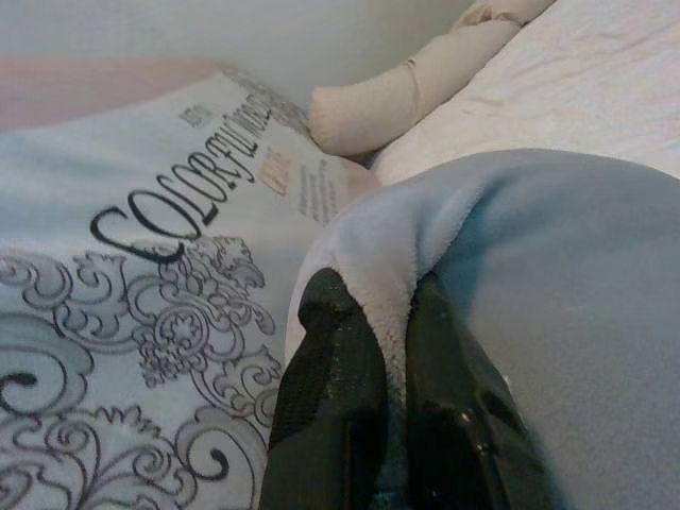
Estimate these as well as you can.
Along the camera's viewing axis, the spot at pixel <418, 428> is 6.2cm out.
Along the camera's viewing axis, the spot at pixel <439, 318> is 7.2cm out.
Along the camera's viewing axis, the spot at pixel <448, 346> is 6.6cm out.
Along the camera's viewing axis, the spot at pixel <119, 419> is 18.8cm out.
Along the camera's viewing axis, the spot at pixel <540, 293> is 10.2cm out.
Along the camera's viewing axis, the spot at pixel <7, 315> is 19.2cm out.
